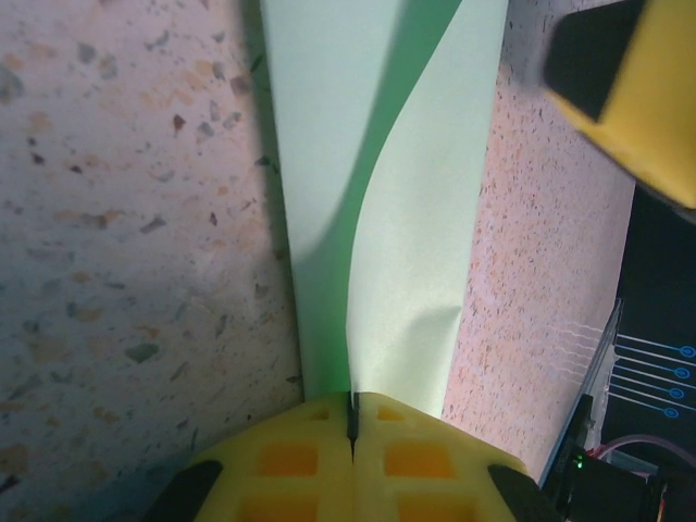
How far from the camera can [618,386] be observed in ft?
2.16

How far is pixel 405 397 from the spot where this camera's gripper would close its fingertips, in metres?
0.02

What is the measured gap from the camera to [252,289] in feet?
0.24

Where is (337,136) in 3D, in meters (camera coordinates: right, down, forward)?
(-0.002, -0.021, 0.072)

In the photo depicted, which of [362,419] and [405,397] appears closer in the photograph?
[362,419]

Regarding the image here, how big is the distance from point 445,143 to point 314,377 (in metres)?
0.06

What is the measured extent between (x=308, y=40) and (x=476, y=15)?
0.157 feet

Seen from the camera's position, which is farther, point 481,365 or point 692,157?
point 481,365

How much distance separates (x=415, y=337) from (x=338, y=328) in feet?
0.09

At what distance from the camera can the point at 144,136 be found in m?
0.05

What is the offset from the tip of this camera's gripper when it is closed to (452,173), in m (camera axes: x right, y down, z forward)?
(0.022, -0.054, 0.002)

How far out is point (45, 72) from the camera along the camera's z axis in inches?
1.74

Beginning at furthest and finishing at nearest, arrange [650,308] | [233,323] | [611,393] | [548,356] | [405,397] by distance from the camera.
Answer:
[611,393], [650,308], [548,356], [405,397], [233,323]

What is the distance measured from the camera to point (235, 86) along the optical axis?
0.203 ft

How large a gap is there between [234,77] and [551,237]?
208 millimetres

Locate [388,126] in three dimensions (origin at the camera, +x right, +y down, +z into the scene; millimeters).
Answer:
(8, -25, 79)

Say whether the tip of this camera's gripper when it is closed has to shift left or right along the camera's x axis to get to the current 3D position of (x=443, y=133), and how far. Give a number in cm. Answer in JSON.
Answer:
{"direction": "right", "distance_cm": 1.9}

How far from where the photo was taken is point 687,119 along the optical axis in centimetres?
10.5

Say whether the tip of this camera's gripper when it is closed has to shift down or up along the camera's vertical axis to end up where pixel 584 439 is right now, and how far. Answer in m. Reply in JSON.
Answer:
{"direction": "down", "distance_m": 0.168}

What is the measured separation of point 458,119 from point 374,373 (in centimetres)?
5.9

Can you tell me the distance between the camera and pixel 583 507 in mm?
369

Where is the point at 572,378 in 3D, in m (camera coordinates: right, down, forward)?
(0.203, 0.107, 0.380)

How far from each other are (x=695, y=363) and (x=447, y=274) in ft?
2.23

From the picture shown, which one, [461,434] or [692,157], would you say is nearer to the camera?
[461,434]

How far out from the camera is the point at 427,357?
0.11 m

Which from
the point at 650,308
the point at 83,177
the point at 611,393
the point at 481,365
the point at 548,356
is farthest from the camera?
the point at 611,393

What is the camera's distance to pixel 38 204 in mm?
46
